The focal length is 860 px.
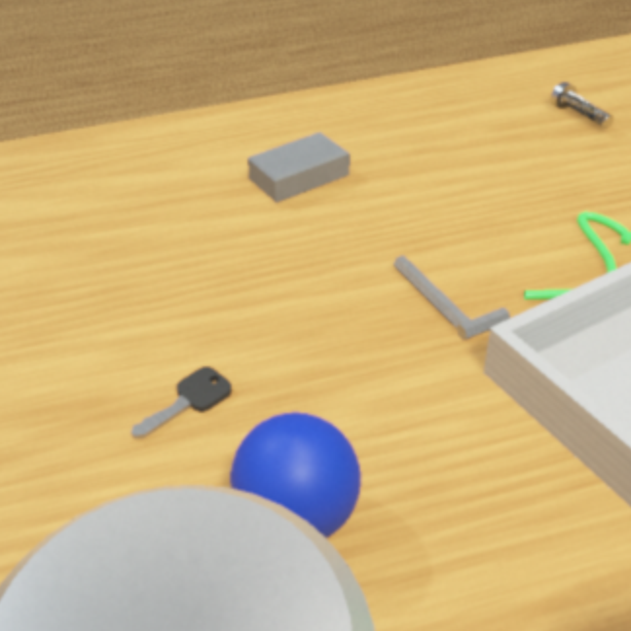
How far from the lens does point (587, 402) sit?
0.995 feet

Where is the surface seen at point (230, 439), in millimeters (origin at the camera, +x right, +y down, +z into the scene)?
(-32, 46, 323)

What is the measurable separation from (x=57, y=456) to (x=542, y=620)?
177 mm

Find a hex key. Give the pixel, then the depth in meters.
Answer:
(448, 306), 0.368 meters

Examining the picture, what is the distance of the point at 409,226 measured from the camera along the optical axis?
1.390ft

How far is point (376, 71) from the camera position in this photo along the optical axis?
75.42 inches

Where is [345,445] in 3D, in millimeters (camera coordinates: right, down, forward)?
(9, 41, 275)

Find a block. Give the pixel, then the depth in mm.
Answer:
(298, 166), 438 mm

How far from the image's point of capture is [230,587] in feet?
0.462

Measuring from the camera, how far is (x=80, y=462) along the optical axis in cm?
31.5

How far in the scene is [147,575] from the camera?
0.468 ft

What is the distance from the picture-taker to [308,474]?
262 millimetres

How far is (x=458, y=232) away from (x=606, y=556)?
18.0 cm

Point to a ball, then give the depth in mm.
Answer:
(300,468), 262 mm

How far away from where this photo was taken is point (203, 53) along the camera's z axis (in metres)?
2.006
